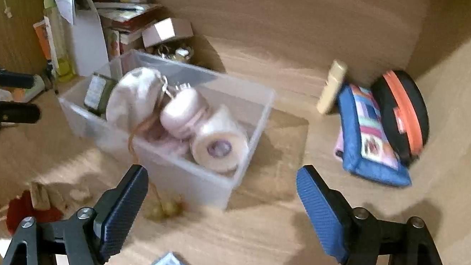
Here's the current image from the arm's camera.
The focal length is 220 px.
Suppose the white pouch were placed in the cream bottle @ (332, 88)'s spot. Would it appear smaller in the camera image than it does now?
yes

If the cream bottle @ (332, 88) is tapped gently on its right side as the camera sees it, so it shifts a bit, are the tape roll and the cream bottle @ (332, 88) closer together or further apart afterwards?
closer together

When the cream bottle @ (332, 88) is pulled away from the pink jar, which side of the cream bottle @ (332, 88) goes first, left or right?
right

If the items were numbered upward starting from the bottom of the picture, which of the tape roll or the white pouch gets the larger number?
the white pouch

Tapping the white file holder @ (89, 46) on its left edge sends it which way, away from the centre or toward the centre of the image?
toward the centre

